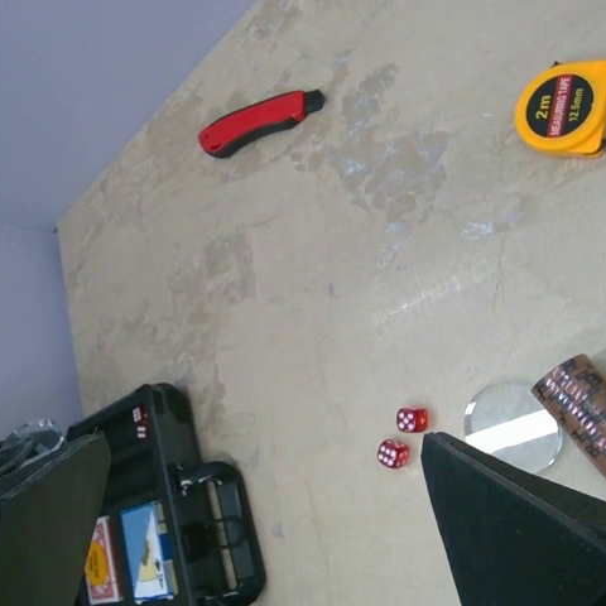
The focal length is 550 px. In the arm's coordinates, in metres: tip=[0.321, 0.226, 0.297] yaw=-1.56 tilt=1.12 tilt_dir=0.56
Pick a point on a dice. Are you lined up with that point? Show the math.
Dice: pixel (392, 457)
Spot straight below the gripper: (575, 413)
Error right in the picture ≈ -0.139 m
Error up in the picture ≈ -0.036 m
Picture right, in the arm's axes = (cos(yaw), sin(yaw)) = (cos(-1.56), sin(-1.56)) = (0.011, -1.000)
Picture up, in the arm's axes = (-sin(yaw), cos(yaw)) = (1.000, 0.011)
Move = error right * picture right + error up * picture up = -0.139 * (0.011, -1.000) + (-0.036) * (1.000, 0.011) = (-0.038, 0.139) m
New position = tip + move = (0.321, 0.226) + (-0.038, 0.139) = (0.283, 0.365) m
Distance to move = sqrt((-0.038)^2 + 0.139^2) = 0.144 m
Lined up (within 0.02 m)? 0.144 >= 0.02, so no
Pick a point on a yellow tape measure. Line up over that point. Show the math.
Yellow tape measure: pixel (563, 116)
Spot straight below the gripper: (575, 413)
Error right in the picture ≈ 0.005 m, after correcting for the viewing angle (in raw pixels, the point is left of the landing spot)
Error up in the picture ≈ 0.184 m
Picture right, in the arm's axes = (cos(yaw), sin(yaw)) = (cos(-1.56), sin(-1.56)) = (0.011, -1.000)
Picture up, in the arm's axes = (-sin(yaw), cos(yaw)) = (1.000, 0.011)
Move = error right * picture right + error up * picture up = 0.005 * (0.011, -1.000) + 0.184 * (1.000, 0.011) = (0.184, -0.003) m
New position = tip + move = (0.321, 0.226) + (0.184, -0.003) = (0.505, 0.223) m
Distance to move = sqrt(0.184^2 + (-0.003)^2) = 0.184 m
Lined up before moving (within 0.02 m)? 0.184 >= 0.02, so no
